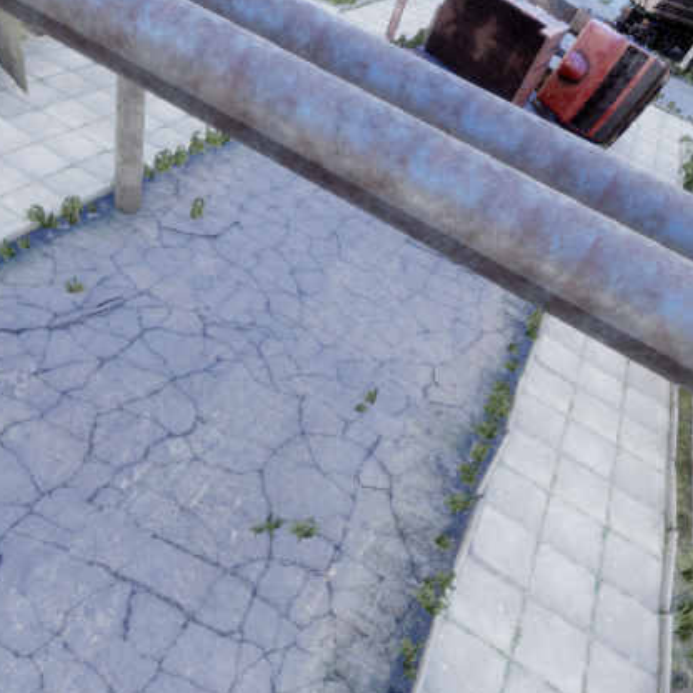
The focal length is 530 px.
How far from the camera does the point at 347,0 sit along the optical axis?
24.7 metres

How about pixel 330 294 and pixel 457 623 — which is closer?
pixel 457 623

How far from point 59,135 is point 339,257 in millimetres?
6577

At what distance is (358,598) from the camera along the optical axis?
6.63 metres

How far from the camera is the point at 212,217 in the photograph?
1119cm

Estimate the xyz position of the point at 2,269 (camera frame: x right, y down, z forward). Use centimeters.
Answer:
(-565, -126, 838)

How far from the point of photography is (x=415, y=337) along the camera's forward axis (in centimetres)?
1065

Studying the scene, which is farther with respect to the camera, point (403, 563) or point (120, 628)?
point (403, 563)

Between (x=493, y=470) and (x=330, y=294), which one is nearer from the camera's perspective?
(x=493, y=470)

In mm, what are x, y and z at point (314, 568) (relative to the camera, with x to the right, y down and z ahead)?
(-431, 2895, 6658)

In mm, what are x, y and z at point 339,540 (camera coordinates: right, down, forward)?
(-115, 2638, 7008)

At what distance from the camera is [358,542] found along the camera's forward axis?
23.6 feet

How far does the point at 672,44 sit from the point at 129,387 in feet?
143

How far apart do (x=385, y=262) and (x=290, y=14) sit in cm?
821

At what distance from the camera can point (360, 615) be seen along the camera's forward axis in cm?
649

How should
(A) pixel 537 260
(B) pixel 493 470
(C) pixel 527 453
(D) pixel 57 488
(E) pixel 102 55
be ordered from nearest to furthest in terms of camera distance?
(A) pixel 537 260
(E) pixel 102 55
(D) pixel 57 488
(B) pixel 493 470
(C) pixel 527 453

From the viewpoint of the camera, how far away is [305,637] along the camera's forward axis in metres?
6.07

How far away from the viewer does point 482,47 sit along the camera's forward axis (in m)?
21.3

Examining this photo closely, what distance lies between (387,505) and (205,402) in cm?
313

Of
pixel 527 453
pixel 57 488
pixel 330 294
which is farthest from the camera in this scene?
pixel 330 294

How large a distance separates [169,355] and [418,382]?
14.5 feet

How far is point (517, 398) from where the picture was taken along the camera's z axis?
10.1m

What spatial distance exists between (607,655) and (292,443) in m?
5.21
